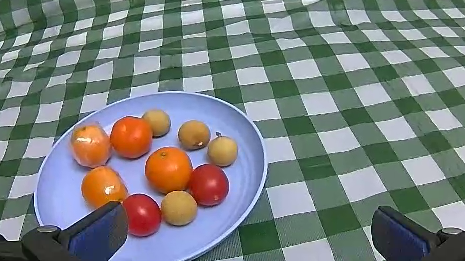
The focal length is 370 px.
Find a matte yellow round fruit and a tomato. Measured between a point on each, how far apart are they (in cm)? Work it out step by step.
Matte yellow round fruit: pixel (179, 209), depth: about 25.6 cm
Tomato: pixel (207, 182), depth: about 26.9 cm
Gap in the image plane: about 2.6 cm
Depth gap = 26.9 - 25.6 = 1.3 cm
Straight-line distance = sqrt(gap in the image plane^2 + depth gap^2) = sqrt(2.6^2 + 1.3^2) = 2.9 cm
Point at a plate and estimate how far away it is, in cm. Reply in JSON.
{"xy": [59, 204], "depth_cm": 27.2}
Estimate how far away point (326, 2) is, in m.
0.525
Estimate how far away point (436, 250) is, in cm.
7.5
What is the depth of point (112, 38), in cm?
50.1
